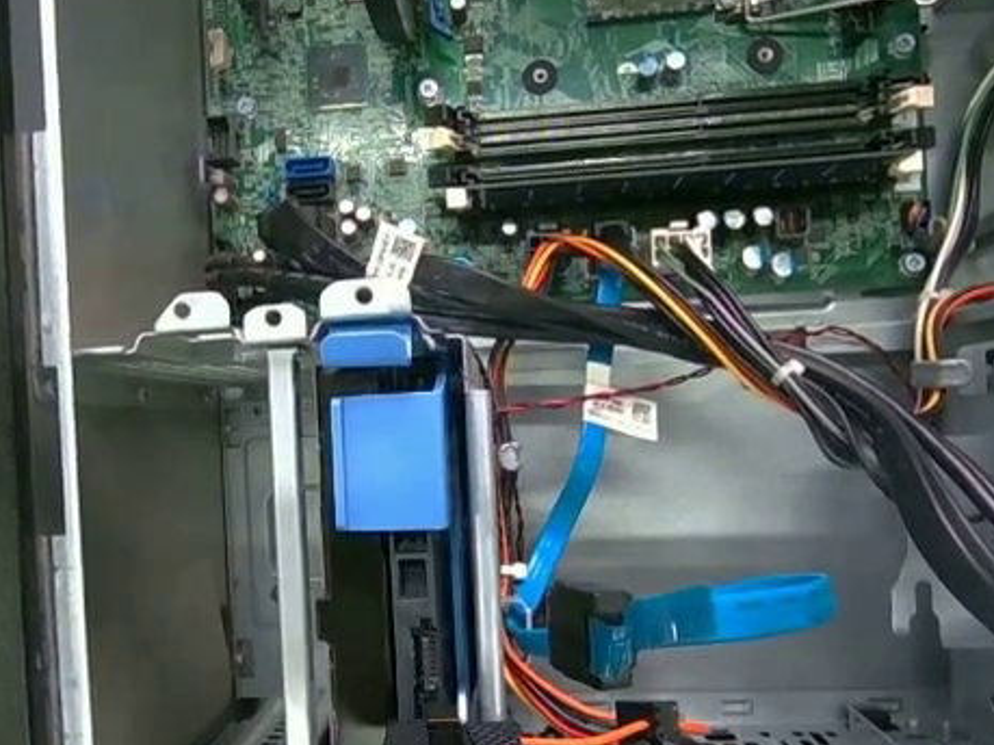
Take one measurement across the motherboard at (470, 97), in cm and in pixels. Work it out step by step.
Actual size ≈ 23.9 cm
Edges: (208, 97), (930, 97)
Size in the image = 930 − 208 = 722 px
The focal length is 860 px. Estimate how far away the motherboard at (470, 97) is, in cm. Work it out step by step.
Depth = focal length × actual size ÷ size in the image = 860 × 23.9 ÷ 722 = 28.5 cm
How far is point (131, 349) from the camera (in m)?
0.173
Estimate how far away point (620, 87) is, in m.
0.294
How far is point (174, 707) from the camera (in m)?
0.252
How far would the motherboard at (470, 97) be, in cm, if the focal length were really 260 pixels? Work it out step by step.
Depth = focal length × actual size ÷ size in the image = 260 × 23.9 ÷ 722 = 8.6 cm
